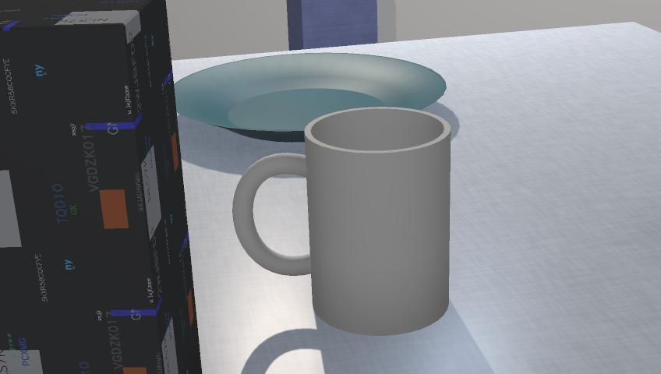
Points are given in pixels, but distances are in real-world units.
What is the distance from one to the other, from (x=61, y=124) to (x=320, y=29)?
2.533 meters

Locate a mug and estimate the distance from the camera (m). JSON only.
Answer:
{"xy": [366, 218], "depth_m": 0.439}

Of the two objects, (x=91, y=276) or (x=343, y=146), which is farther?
(x=343, y=146)

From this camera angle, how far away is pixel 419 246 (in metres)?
0.449

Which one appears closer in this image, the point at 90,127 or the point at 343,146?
the point at 90,127

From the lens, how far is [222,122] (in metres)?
0.752

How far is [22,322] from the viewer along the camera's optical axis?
0.344 metres

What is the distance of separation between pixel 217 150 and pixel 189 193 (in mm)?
83

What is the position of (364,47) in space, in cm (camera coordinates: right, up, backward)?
(3.5, 14.2, -99.3)

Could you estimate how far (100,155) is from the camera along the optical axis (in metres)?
0.319

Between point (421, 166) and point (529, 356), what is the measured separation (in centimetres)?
9.9

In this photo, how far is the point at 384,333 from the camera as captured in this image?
0.460 m

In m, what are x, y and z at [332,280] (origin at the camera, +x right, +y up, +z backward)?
(0.001, -0.044, -0.460)

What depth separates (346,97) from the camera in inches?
32.18

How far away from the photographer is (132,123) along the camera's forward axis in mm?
315

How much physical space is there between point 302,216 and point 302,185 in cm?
5.3

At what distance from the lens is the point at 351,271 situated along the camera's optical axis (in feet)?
1.482
